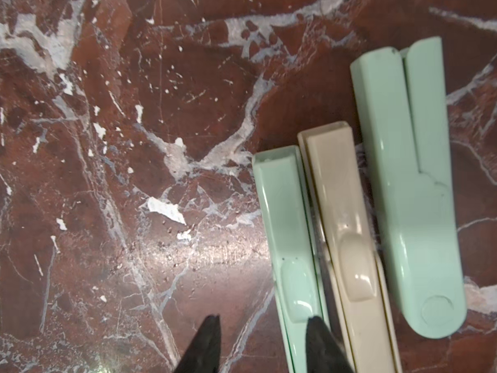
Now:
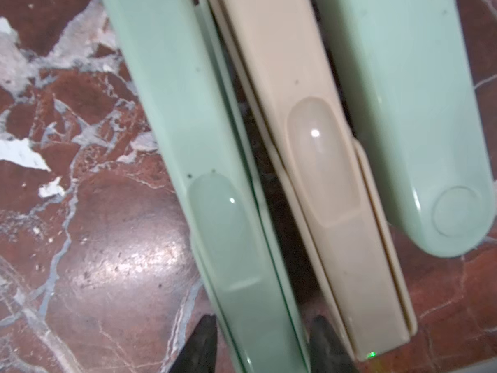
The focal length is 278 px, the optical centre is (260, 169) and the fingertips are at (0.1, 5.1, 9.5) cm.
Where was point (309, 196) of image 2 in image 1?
[343, 284]
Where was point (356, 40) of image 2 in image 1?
[386, 199]
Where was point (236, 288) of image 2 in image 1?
[295, 329]
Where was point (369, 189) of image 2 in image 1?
[381, 287]
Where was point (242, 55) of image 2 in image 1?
[318, 198]
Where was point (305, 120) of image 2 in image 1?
[349, 243]
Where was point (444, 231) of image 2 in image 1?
[428, 322]
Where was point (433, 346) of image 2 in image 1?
out of view
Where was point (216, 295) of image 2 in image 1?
[283, 330]
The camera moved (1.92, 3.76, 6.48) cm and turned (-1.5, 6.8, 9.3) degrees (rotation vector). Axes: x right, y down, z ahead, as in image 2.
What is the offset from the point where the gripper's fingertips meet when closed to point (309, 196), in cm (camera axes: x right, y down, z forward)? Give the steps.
Same point in image 1: (343, 284)
Lens distortion: small, but non-square pixels can throw off triangulation
Depth ≈ 8.5 cm
Right of the camera = (x - centre x) * depth / focal length = (309 - 260) * 8.5 / 278 = 1.5 cm
Down from the camera = (y - centre y) * depth / focal length = (196 - 169) * 8.5 / 278 = 0.8 cm
From the fingertips = (right, down, depth) - fingertips = (1.5, 0.8, 8.5) - (0.1, 5.1, 9.5) = (1.4, -4.3, -1.0) cm
Would the fingertips close on that exact spot? no
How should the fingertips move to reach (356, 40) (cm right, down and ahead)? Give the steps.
Same point in image 1: (386, 199)
Lens distortion: small, but non-square pixels can throw off triangulation
Depth ≈ 8.6 cm
Right of the camera ≈ 3.0 cm
Down from the camera ≈ -3.7 cm
From the fingertips = (right, down, depth) - fingertips = (3.0, -3.7, 8.6) - (0.1, 5.1, 9.5) = (2.9, -8.8, -0.9) cm
Would the fingertips close on that exact spot? no
